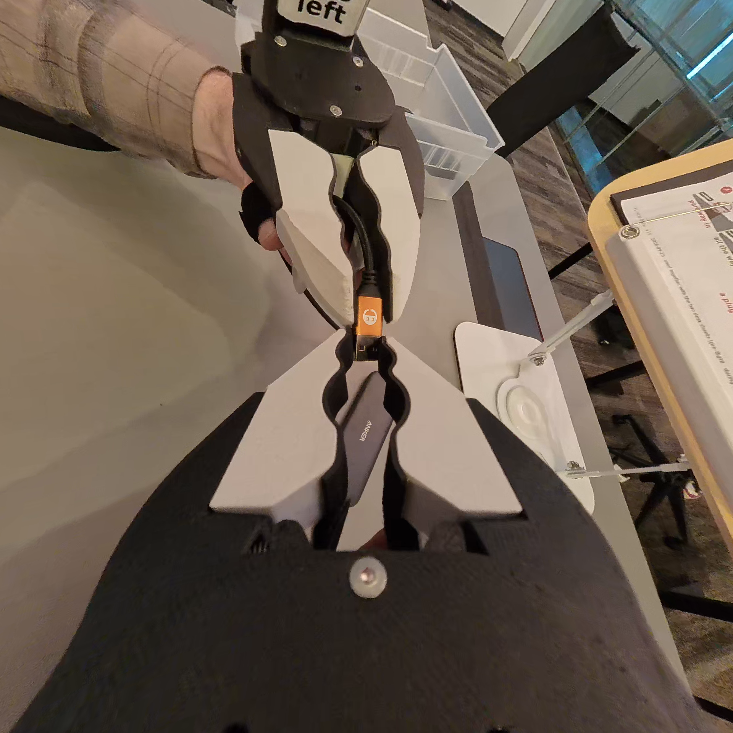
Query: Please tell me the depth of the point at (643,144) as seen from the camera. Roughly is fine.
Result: Around 374 cm
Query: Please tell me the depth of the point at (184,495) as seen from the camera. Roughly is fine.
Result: Around 7 cm
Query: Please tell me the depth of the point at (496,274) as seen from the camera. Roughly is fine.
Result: Around 46 cm
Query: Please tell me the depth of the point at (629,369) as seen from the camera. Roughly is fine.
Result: Around 161 cm
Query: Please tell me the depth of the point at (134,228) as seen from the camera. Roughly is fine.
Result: Around 27 cm
